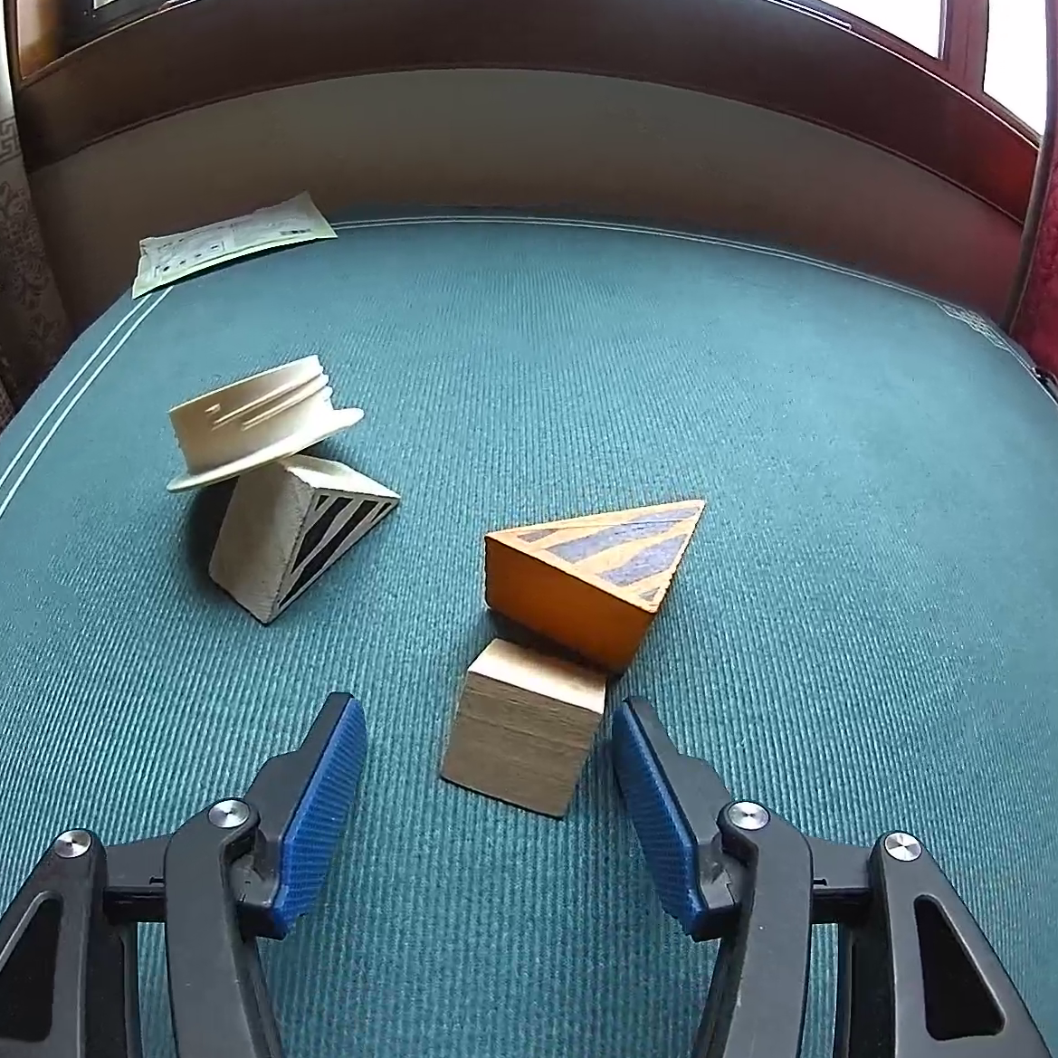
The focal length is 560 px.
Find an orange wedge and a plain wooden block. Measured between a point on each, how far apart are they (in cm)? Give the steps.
Orange wedge: at (589, 572), depth: about 11.8 cm
Plain wooden block: at (526, 735), depth: about 11.2 cm
Difference in the image plane: about 3.7 cm
Depth difference = 11.8 - 11.2 = 0.6 cm
Distance = sqrt(difference in the image plane^2 + depth difference^2) = sqrt(3.7^2 + 0.6^2) = 3.7 cm
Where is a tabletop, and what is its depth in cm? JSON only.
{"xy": [802, 490], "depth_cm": 18.0}
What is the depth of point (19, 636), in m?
0.134
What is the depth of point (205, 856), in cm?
6.5
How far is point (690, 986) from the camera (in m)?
0.087
